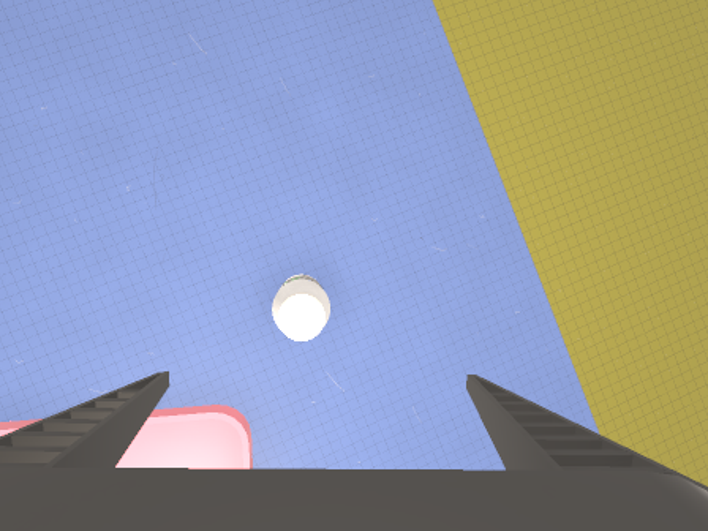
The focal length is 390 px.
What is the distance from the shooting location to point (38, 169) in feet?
1.132

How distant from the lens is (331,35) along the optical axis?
379 millimetres

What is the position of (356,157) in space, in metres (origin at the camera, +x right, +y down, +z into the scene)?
(0.002, -0.109, 0.386)

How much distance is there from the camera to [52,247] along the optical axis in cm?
34.8

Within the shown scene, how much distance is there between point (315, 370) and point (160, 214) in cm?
21.2

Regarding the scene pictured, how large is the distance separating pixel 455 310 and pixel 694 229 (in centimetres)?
135.1

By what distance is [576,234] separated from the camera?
4.046ft

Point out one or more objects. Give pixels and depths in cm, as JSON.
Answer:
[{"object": "bottle", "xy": [301, 308], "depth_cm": 24.7}]

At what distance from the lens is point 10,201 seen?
0.342 metres

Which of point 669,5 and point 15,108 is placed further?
point 669,5

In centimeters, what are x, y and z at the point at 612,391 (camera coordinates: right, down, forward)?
(81.7, 39.6, 126.1)

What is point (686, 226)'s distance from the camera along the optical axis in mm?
1286

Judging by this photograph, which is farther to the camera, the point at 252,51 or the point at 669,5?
the point at 669,5

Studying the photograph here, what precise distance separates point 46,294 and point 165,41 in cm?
26.2

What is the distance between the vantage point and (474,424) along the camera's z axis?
0.409 metres

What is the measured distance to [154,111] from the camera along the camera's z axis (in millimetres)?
358

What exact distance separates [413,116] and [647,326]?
129.1cm
